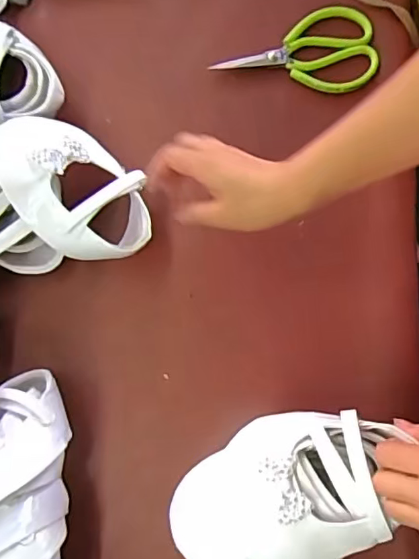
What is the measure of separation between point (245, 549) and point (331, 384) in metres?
0.21

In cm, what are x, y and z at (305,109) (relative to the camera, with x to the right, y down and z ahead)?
(11.4, -20.0, 62.7)

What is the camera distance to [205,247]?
1.945 ft

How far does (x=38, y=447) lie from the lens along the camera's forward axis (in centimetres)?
50.6

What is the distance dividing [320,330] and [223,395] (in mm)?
131

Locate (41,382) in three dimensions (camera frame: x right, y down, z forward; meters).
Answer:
(-0.178, 0.110, 0.573)

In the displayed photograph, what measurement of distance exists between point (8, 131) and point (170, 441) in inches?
14.56

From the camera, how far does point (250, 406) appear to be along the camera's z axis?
585 mm

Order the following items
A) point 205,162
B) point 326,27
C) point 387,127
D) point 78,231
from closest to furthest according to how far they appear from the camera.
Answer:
point 387,127
point 205,162
point 78,231
point 326,27

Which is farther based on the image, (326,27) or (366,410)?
(326,27)

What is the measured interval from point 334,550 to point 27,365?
372 mm

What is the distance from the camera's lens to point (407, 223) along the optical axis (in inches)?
22.89

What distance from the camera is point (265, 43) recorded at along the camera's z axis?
2.119ft

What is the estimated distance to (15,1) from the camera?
0.68 metres

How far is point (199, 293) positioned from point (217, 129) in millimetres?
201

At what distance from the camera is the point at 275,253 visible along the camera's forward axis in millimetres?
593

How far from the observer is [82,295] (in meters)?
0.60

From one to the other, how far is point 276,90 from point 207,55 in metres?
0.09

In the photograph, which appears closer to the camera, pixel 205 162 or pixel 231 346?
pixel 205 162

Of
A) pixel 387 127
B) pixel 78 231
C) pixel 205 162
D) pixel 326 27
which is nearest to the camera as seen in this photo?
pixel 387 127

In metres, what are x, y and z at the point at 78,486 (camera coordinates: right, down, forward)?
(-0.141, 0.226, 0.578)

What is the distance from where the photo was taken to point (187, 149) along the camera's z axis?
0.49 metres
